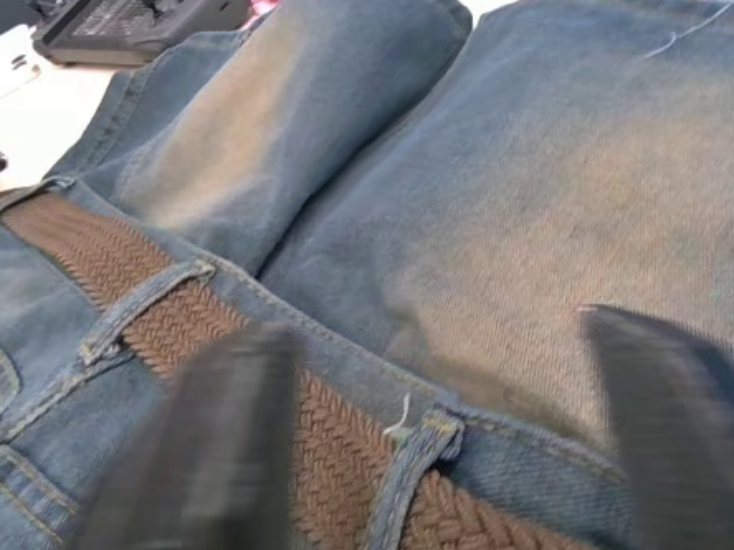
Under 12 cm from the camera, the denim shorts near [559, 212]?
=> No
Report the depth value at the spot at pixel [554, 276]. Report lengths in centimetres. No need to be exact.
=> 18 cm or so.
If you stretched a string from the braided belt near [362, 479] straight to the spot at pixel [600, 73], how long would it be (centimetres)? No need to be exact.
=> Roughly 17 cm.
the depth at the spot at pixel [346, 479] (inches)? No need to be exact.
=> 5 in.
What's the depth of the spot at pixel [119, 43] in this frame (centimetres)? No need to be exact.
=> Depth: 46 cm.
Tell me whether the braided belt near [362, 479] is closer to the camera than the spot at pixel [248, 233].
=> Yes
